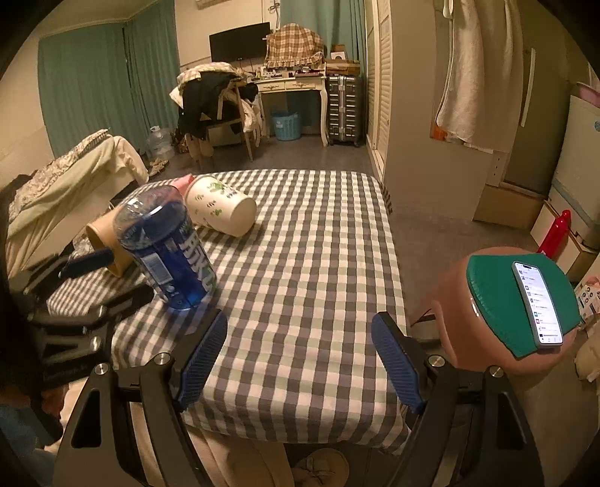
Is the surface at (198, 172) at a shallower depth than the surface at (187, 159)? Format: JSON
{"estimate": true}
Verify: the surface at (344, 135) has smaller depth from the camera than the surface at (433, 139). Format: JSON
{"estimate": false}
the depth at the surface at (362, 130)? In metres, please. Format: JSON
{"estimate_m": 1.98}
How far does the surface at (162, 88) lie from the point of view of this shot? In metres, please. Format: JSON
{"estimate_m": 2.17}
